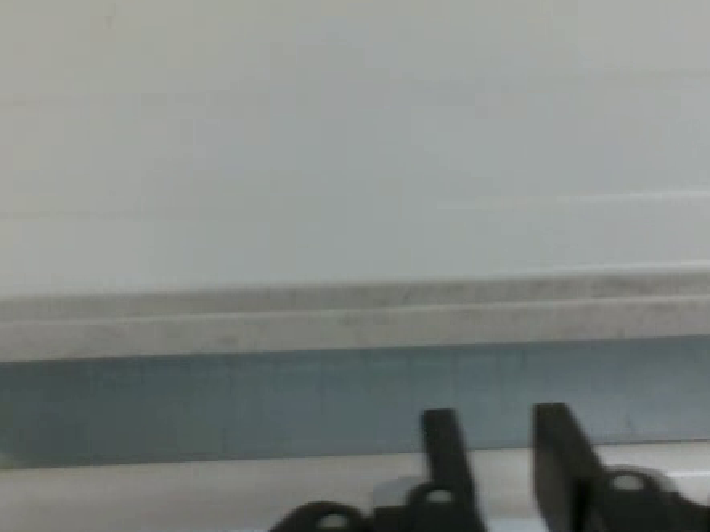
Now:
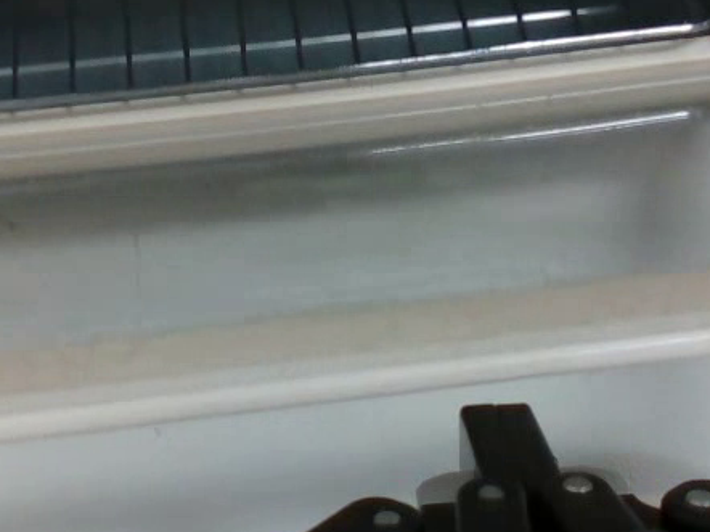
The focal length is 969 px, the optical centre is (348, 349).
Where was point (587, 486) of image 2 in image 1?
on the gripper
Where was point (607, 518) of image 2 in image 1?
on the gripper
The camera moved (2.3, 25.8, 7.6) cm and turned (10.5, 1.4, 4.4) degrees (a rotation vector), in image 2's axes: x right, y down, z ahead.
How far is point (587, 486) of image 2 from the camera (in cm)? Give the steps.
In image 1: it moves with the camera, so can't triangulate
Depth by eye ≈ 14.8 cm
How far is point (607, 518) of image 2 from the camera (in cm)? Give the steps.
In image 1: it moves with the camera, so can't triangulate
Depth by eye ≈ 13.8 cm
